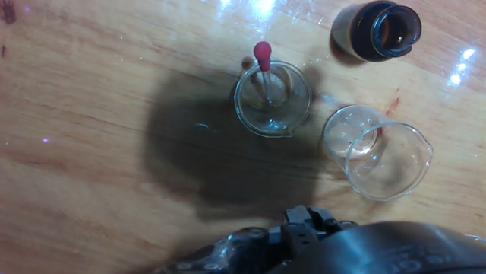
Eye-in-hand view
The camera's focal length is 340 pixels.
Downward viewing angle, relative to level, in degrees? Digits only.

74

